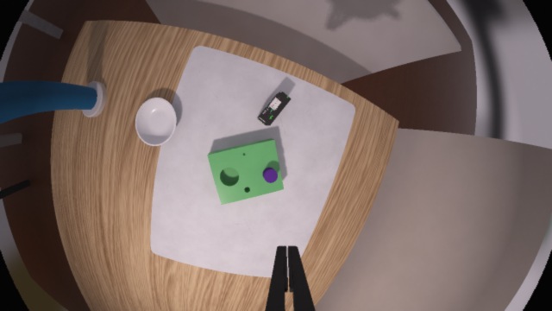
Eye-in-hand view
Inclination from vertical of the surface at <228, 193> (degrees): 90
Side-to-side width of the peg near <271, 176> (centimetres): 3
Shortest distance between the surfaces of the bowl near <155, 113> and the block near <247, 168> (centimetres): 8
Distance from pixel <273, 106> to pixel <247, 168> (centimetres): 13
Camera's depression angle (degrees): 74
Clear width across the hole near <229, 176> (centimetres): 4
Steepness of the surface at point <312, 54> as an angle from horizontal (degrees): 90
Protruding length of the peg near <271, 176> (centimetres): 2
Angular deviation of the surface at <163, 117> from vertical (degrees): 88
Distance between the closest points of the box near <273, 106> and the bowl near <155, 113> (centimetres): 17
